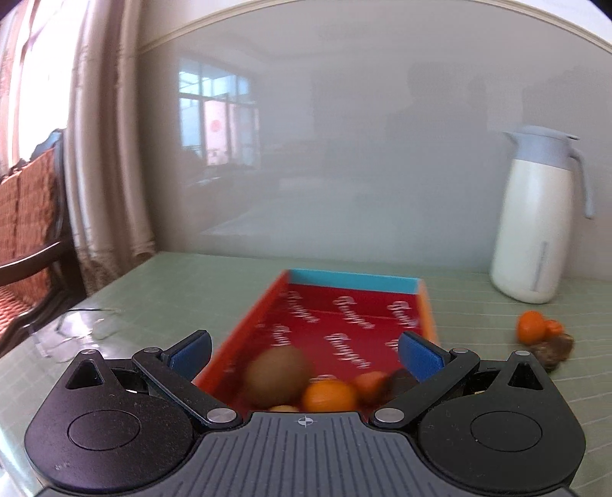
From the viewpoint of this photo, the spot at pixel (184,49) is 464 mm away.
From the viewpoint of this photo, the spot at pixel (236,93) is 477 mm away.
From the viewpoint of this photo, the spot at pixel (472,359) is 84 mm away.
From the viewpoint of this photo, the spot at pixel (375,24) is 359 mm away.
From the viewpoint of this photo, the spot at pixel (331,313) is 357 mm away.
From the viewpoint of this photo, the spot at pixel (266,142) is 500 mm away.
The spot at pixel (96,308) lies at roughly 363 mm from the camera.
